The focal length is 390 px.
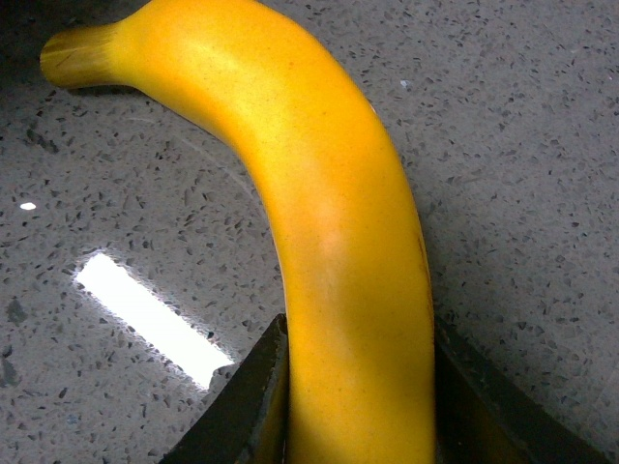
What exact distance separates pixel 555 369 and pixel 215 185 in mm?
117

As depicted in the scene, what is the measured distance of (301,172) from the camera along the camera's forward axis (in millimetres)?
78

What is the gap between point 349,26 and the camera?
0.135 m

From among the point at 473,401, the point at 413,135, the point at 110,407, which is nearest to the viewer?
the point at 473,401

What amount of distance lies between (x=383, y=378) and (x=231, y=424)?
0.029 metres

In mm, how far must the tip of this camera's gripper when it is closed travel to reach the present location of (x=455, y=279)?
42

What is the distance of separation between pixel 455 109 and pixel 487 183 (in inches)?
1.08

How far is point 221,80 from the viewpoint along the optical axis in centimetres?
8.6

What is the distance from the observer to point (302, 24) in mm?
134

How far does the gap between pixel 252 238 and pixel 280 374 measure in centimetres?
4.8

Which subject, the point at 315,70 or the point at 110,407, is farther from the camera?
the point at 110,407

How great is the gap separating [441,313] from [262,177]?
7.0cm

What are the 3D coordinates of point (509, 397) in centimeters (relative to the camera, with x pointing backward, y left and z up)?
(-6.8, -3.6, -2.9)

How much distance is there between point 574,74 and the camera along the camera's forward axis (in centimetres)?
13.5

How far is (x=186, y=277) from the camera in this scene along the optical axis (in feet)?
0.366

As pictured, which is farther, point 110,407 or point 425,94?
point 425,94

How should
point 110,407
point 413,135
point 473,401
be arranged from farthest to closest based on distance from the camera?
point 413,135
point 110,407
point 473,401

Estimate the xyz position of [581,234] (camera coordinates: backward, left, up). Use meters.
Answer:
(-0.122, -0.087, 0.001)

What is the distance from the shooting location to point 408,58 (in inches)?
5.24

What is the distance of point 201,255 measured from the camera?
11.3 cm

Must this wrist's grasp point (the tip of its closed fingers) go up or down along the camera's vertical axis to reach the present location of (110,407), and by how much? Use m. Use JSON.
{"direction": "down", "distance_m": 0.024}

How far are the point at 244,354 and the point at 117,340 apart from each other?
0.036 metres

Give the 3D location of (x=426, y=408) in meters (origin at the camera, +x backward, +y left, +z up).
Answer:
(-0.076, -0.023, -0.034)

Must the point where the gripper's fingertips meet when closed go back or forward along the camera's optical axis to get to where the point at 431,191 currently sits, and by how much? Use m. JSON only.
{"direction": "forward", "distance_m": 0.023}

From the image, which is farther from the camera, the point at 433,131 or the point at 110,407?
the point at 433,131

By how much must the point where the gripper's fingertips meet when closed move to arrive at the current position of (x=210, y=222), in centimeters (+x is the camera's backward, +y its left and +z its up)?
(-1.5, 3.8, 2.7)

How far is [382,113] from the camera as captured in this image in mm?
129
